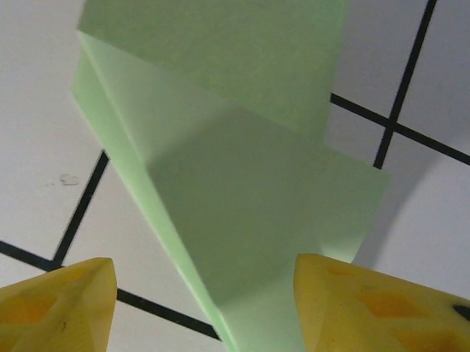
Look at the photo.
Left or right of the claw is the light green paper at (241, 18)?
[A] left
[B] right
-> B
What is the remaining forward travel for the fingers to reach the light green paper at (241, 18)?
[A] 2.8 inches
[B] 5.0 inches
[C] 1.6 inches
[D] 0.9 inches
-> A
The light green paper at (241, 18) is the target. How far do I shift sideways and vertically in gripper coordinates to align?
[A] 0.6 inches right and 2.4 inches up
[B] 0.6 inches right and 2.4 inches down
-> A
